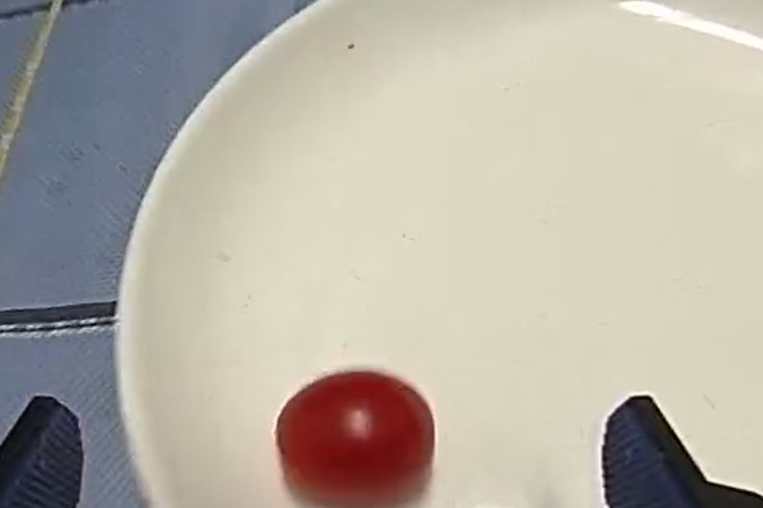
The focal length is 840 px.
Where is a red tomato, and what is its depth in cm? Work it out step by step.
Pixel: (354, 434)
Edges: (277, 438), (432, 438)
Apparent size = 432 - 277 = 155 px
Physical size: about 3.1 cm
Distance = focal length * physical size / apparent size = 840 * 3.1 / 155 = 16.8 cm
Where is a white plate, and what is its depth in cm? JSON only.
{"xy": [542, 178], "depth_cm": 22.7}
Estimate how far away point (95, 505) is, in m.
0.189
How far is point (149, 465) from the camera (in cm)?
15.3
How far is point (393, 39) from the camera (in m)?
0.250
